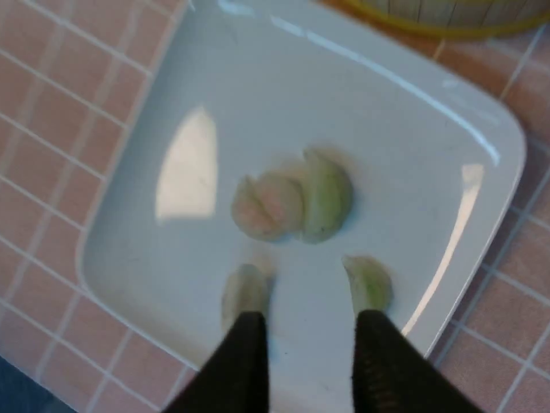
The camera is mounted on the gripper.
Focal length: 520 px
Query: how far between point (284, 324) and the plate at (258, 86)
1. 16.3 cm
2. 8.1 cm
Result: 1. 16.3 cm
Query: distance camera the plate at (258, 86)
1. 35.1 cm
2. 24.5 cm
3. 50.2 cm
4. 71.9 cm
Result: 1. 35.1 cm
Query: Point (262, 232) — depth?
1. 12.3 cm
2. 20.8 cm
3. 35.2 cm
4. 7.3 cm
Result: 3. 35.2 cm
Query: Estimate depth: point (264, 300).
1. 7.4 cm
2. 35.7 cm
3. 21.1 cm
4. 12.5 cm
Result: 2. 35.7 cm
